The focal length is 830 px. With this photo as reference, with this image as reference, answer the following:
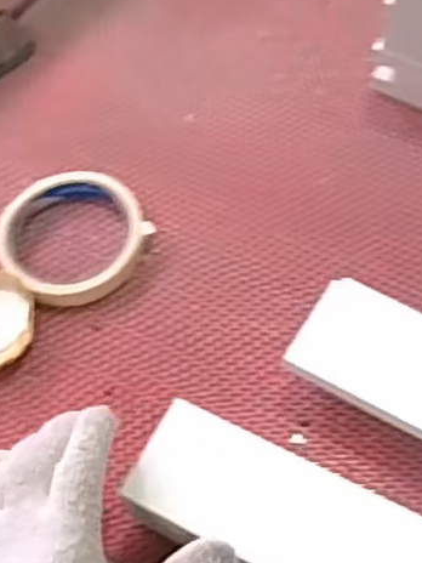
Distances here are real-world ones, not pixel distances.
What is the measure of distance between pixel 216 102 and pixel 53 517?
33.7 centimetres

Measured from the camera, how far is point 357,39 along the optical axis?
2.018 ft

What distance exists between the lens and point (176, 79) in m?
0.610

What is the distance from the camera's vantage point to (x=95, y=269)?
0.542 m

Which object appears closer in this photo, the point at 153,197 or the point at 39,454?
the point at 39,454

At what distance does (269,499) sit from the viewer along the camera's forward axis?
40.6 centimetres

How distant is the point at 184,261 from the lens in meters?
0.536

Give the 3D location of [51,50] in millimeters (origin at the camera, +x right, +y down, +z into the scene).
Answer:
(-116, -167, 627)

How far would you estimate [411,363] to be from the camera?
1.505 feet

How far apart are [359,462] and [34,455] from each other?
18.1 centimetres

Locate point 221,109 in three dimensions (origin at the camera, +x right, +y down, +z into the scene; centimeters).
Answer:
(0.7, -11.9, 59.5)

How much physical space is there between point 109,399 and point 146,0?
12.70 inches

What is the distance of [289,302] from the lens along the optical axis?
519 millimetres

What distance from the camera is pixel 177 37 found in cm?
63.1

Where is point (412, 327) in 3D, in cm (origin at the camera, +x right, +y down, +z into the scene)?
(11.4, 2.6, 46.7)

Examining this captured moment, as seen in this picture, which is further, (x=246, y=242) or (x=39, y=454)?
(x=246, y=242)

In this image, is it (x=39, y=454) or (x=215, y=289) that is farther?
(x=215, y=289)

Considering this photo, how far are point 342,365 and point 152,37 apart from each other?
30.7 cm

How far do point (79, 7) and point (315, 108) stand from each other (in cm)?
20.1

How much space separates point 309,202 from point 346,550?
241 mm

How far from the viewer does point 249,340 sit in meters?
0.506
